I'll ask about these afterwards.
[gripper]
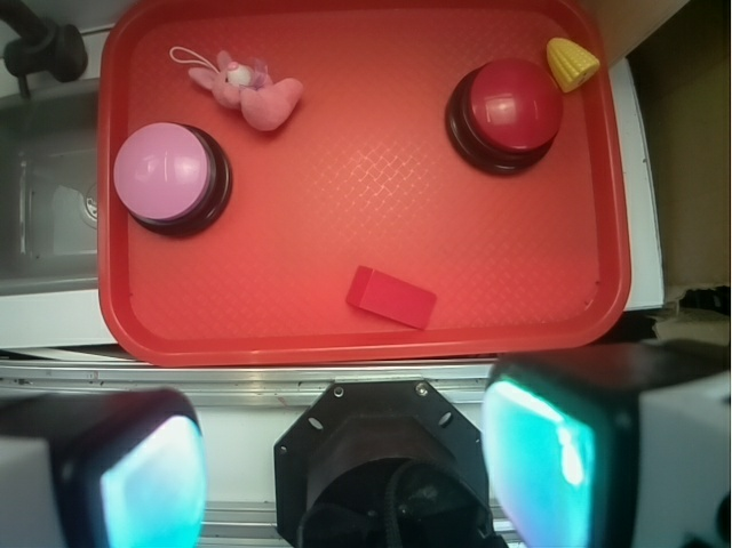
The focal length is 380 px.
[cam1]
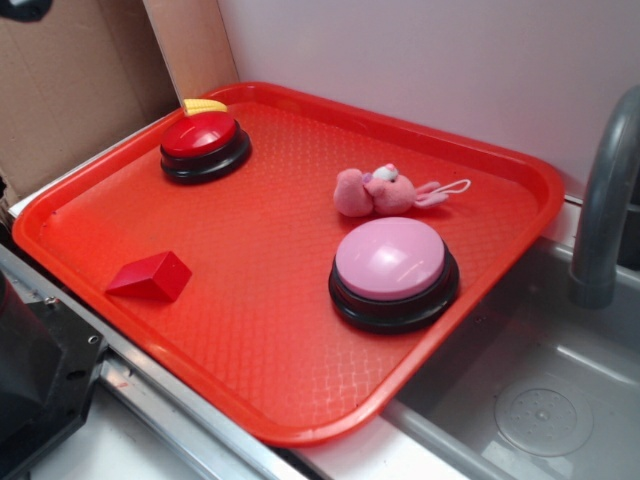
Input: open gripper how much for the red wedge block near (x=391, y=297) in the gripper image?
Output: 3.1 centimetres
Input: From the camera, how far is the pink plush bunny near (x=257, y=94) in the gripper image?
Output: 26.6 centimetres
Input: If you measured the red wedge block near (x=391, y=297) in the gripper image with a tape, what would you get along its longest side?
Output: 6.5 centimetres
